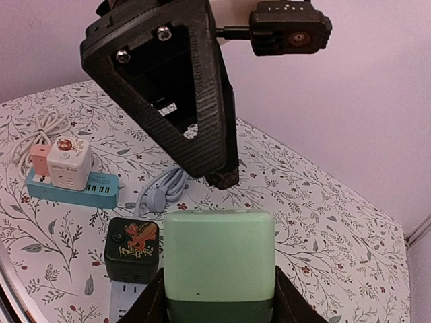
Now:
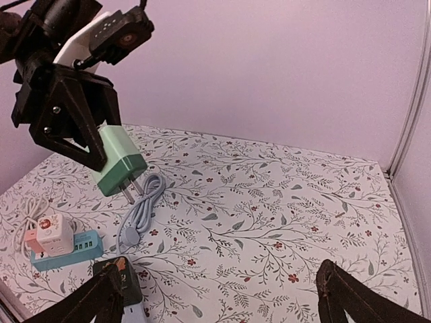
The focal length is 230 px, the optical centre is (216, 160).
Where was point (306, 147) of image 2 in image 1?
[346, 184]
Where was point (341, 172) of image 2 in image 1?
[371, 222]
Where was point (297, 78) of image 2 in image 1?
[370, 115]
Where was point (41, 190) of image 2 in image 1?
[66, 109]
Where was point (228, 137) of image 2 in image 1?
[277, 141]
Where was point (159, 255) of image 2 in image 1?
hidden
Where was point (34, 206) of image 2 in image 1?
[53, 122]
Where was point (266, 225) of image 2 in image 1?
[299, 244]
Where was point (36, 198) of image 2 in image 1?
[58, 115]
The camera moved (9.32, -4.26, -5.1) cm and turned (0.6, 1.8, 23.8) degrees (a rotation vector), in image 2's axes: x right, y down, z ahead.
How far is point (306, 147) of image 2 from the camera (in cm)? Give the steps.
Same point in image 1: (346, 184)
Lens distortion: too large to triangulate
Depth ~ 68.6 cm
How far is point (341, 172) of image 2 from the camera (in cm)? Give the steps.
Same point in image 1: (371, 222)
Lens distortion: too large to triangulate
Depth ~ 57.9 cm
